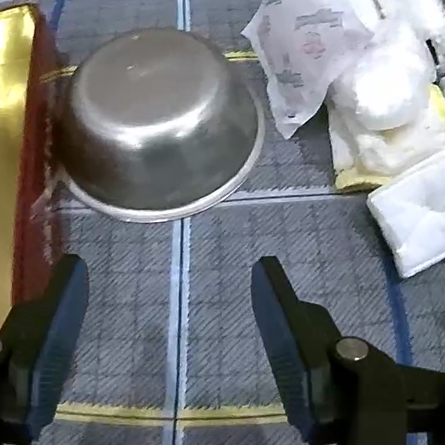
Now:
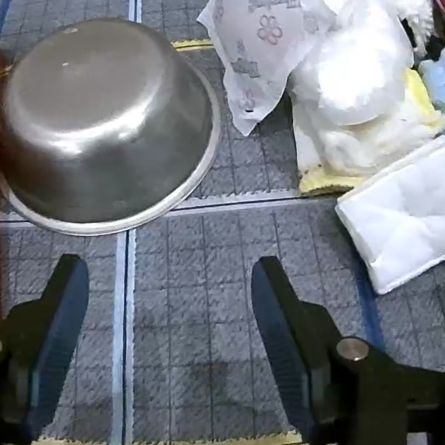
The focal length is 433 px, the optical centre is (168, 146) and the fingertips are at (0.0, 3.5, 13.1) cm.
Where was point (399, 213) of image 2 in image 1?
[421, 207]
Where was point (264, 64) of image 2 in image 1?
[306, 75]
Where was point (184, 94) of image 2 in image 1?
[236, 99]
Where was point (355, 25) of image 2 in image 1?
[387, 43]
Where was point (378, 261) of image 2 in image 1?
[403, 249]
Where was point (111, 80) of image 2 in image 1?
[172, 84]
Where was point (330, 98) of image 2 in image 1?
[365, 106]
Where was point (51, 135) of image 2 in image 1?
[116, 130]
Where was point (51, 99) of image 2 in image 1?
[117, 97]
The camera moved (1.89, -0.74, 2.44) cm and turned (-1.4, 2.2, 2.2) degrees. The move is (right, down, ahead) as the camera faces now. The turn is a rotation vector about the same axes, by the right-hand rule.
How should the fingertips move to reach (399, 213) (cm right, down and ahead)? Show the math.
In image 1: (421, 207)
Lens distortion: large, but it has little effect on this depth
With the camera's turn undone = (421, 207) rotated by (1.4, -2.2, -2.2) degrees = (400, 186)
Shift in y = 186 - 213 = -27 px
Pixels from centre = 186 - 146 = 40 px
Depth = (focal length * move down - pixels from centre * move ahead) / shift = (433 * (-0.74) - 40 * 2.44) / (-27) = (-320.42 - 97.6) / (-27) = -418.02 / (-27) = 15.5 cm
Right of the camera: about 9.3 cm
Down from the camera: about 2.7 cm
From the fingertips = (right, down, depth) - fingertips = (9.3, 2.7, 15.5) - (0.0, 3.5, 13.1) = (9.3, -0.8, 2.4) cm
Between the fingers? no
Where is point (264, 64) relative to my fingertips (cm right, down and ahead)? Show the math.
In image 1: (306, 75)
Lens distortion: too large to triangulate
Depth by eye: about 19.6 cm
Right of the camera: about 4.5 cm
Down from the camera: about -3.8 cm
From the fingertips = (right, down, depth) - fingertips = (4.5, -3.8, 19.6) - (0.0, 3.5, 13.1) = (4.5, -7.3, 6.5) cm
Between the fingers? no
